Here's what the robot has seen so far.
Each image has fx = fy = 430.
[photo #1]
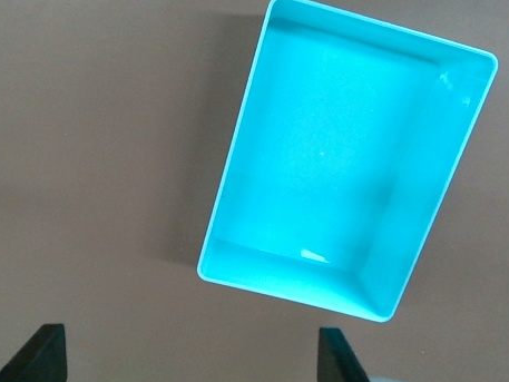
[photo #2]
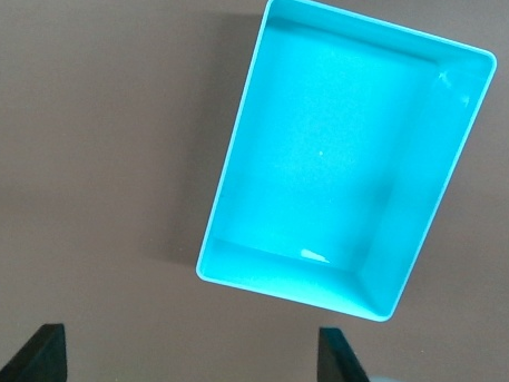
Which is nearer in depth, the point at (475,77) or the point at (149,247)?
point at (475,77)
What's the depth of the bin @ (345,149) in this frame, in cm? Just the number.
56.3
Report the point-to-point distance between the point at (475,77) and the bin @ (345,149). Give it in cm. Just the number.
16.9
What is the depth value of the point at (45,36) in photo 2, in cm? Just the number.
49.9
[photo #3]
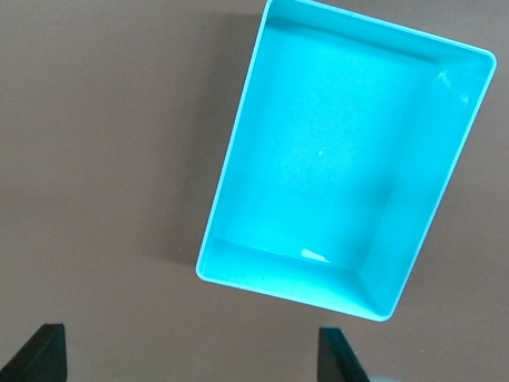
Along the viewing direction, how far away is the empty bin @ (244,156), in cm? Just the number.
55.9
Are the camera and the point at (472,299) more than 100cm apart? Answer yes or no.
No.
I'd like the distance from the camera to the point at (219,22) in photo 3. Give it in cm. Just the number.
50.8
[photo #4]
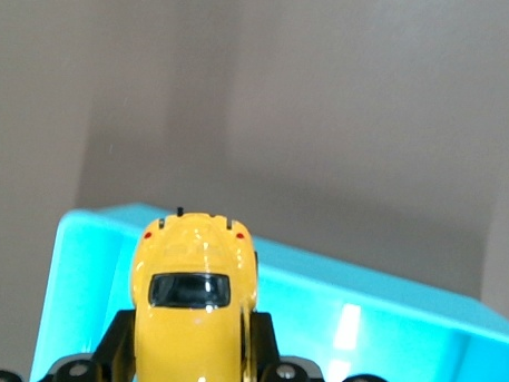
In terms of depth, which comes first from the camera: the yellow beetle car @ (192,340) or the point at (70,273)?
yellow beetle car @ (192,340)
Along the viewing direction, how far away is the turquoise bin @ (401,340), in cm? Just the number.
35.6
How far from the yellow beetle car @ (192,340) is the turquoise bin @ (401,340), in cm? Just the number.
26.6
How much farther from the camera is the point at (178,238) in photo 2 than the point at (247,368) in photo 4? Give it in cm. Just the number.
44.1
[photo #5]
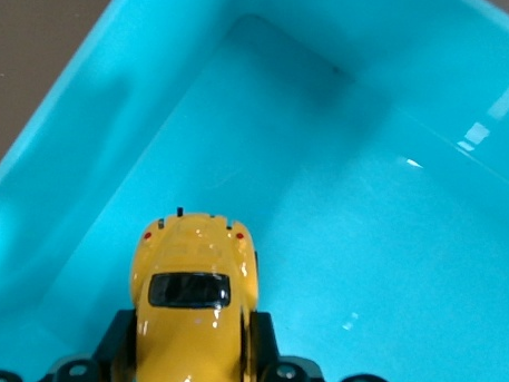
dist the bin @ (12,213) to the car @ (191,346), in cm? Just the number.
8.7
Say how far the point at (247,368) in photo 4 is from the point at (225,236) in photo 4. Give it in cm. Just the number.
4.5
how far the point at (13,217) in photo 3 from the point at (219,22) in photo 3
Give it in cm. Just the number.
37.7
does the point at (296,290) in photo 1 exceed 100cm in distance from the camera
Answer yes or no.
No.
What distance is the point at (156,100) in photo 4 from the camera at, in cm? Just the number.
34.3
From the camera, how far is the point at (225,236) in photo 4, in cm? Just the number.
15.8
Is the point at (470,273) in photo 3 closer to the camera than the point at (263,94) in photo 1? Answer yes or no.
No.
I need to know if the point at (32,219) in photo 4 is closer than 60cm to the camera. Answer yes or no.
Yes.
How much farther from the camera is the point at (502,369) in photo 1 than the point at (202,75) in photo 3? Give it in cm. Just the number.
15.6
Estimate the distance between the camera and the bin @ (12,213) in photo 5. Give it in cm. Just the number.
16.0
